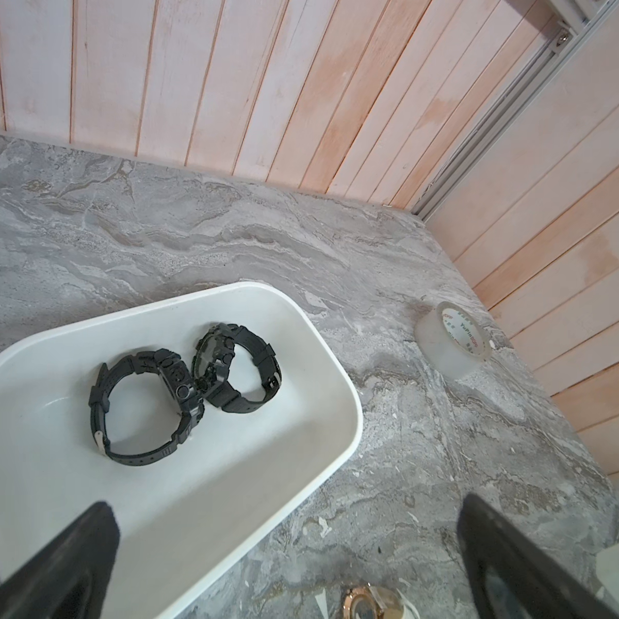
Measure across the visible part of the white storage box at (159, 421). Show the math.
True span: about 16.3 cm
Endpoints: (129, 309), (204, 588)
Span in pixels = sqrt((204 - 129)^2 + (588 - 309)^2) = 289 px
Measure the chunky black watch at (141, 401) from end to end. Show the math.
True span: about 7.4 cm
Endpoints: (125, 356), (162, 457)
Span in pixels = sqrt((162 - 125)^2 + (457 - 356)^2) = 108 px
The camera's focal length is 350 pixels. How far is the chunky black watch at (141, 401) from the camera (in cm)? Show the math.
Distance = focal length * true span / span in pixels = 350 * 7.4 / 108 = 24.0 cm
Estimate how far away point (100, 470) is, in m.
0.23
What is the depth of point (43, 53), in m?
0.35
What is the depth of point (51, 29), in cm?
33.7
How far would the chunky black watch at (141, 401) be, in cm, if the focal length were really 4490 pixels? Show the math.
Distance = focal length * true span / span in pixels = 4490 * 7.4 / 108 = 307.6 cm
